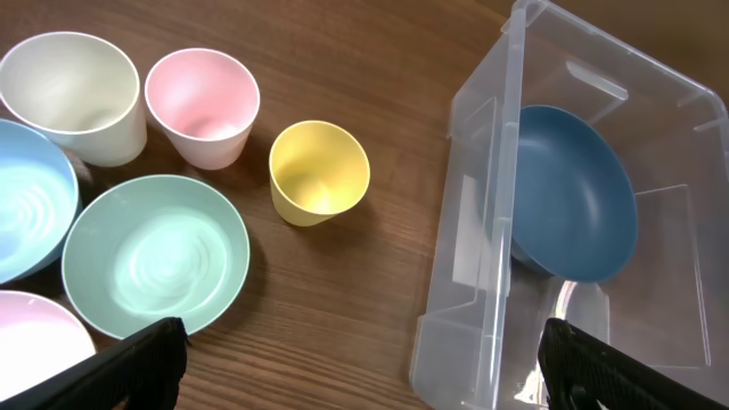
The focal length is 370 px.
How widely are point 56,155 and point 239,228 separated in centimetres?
13.7

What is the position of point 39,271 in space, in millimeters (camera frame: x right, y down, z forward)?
(-243, 49, 272)

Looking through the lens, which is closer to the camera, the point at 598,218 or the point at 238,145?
the point at 238,145

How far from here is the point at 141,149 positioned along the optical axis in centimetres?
31.2

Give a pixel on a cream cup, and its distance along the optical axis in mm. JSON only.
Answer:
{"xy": [74, 92], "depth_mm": 282}

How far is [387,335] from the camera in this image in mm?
343

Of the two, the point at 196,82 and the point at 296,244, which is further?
the point at 296,244

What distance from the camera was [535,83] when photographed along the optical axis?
1.373 feet

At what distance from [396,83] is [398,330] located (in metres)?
0.274

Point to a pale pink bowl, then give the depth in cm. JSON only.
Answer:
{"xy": [33, 341], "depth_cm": 25.8}

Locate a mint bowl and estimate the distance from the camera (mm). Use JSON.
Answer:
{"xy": [154, 256], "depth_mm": 297}

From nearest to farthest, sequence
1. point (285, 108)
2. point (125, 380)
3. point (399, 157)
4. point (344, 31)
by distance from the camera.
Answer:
point (125, 380) < point (285, 108) < point (399, 157) < point (344, 31)

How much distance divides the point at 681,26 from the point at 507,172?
439mm

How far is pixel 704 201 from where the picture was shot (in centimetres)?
37.9

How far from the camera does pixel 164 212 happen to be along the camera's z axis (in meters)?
0.302

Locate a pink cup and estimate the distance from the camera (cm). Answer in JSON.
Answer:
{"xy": [204, 105], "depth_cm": 32.5}

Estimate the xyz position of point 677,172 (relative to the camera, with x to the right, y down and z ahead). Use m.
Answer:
(0.351, -0.037, 0.412)

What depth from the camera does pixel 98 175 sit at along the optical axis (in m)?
0.302

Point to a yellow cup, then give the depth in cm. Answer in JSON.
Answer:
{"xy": [319, 171], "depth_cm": 34.9}

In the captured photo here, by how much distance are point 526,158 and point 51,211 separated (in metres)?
0.456

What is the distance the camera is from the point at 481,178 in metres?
0.328

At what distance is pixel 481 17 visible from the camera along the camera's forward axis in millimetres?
517

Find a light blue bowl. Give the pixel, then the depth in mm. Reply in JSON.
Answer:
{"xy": [23, 199], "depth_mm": 280}
